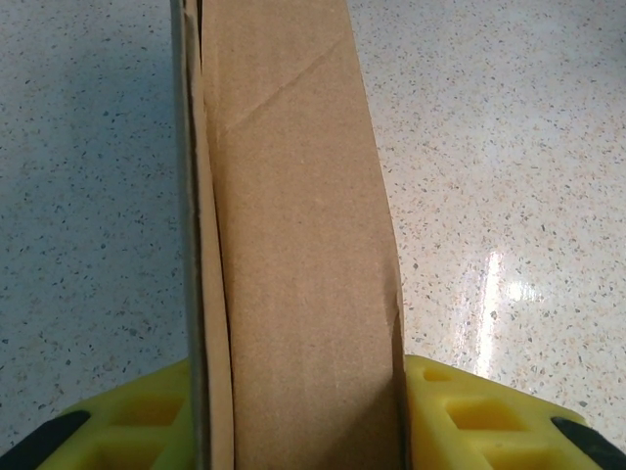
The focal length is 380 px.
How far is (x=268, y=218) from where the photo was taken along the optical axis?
84 mm

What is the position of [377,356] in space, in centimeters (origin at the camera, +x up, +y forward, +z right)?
(-2.5, 7.8, 1.3)

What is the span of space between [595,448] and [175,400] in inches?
2.67

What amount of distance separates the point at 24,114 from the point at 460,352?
0.360m

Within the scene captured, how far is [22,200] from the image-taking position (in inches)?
10.26

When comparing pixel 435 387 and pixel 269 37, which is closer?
pixel 435 387

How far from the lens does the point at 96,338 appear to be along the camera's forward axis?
23.3 centimetres

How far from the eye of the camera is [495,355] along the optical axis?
251 millimetres

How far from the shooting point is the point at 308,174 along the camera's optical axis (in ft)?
0.297

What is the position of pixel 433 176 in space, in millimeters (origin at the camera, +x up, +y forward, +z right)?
(45, 300, 95)

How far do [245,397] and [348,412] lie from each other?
0.066 feet

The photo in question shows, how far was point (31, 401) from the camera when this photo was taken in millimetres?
217

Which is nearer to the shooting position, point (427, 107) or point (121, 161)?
point (121, 161)

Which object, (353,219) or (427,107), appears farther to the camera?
(427,107)

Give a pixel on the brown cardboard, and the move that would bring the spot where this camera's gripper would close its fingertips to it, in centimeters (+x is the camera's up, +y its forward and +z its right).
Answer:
[293,246], offset (3.2, -1.0, -0.5)

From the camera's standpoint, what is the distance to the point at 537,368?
0.821 feet

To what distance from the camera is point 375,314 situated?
81mm

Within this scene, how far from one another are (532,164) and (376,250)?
0.939ft
